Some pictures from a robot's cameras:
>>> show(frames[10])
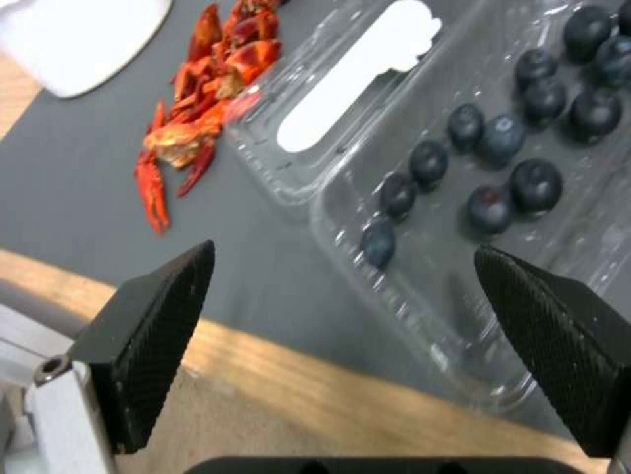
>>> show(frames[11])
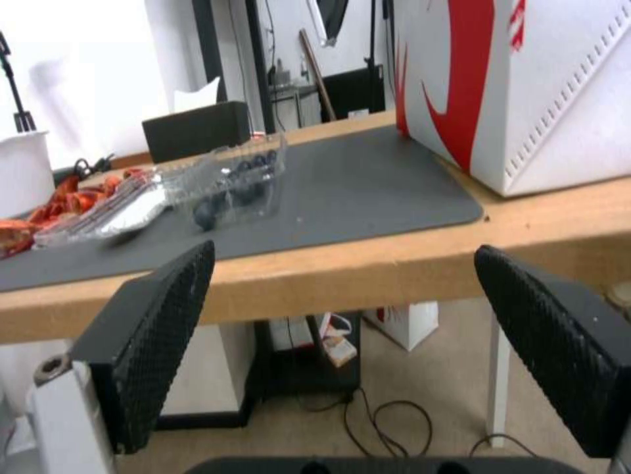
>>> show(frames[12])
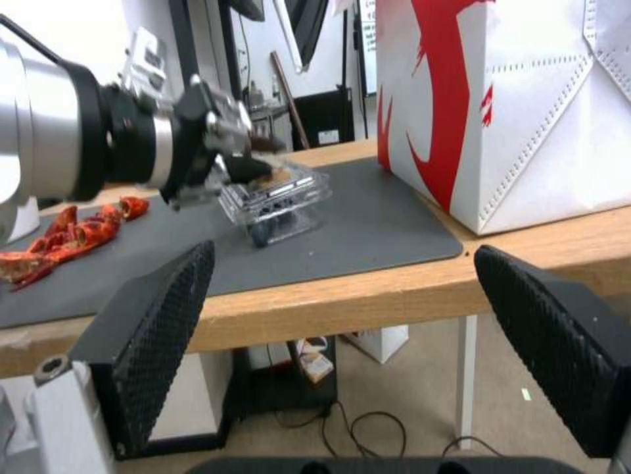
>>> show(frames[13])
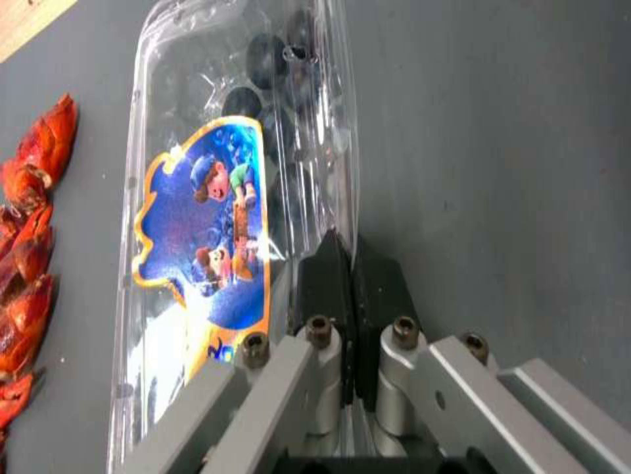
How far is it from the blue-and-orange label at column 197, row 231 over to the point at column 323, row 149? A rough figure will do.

7 cm

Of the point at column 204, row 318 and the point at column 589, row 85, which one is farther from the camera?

the point at column 204, row 318

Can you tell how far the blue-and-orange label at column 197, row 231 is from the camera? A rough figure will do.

16 cm

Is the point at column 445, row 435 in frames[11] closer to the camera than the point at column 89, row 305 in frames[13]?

no

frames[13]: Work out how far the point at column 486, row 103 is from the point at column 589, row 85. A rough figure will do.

3 cm

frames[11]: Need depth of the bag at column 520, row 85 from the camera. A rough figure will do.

18 cm

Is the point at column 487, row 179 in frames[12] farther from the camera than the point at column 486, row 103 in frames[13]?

yes

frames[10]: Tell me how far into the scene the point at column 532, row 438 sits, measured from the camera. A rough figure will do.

12 cm

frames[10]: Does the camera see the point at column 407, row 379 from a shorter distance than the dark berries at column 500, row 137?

yes

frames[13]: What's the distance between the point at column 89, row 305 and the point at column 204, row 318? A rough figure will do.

11 cm

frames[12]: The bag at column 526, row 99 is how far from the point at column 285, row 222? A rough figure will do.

22 cm

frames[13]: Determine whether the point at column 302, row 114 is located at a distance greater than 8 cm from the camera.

yes

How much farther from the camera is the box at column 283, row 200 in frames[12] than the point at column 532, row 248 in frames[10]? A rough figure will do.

18 cm

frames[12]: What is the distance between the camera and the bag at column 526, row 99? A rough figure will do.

23 cm

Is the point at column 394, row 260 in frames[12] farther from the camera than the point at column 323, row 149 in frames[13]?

yes

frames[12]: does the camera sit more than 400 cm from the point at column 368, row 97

no

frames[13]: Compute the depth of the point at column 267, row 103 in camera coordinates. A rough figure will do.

16 cm

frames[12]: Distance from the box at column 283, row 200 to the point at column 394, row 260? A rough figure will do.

12 cm

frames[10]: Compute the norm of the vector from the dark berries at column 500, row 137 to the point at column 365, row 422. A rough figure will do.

13 cm

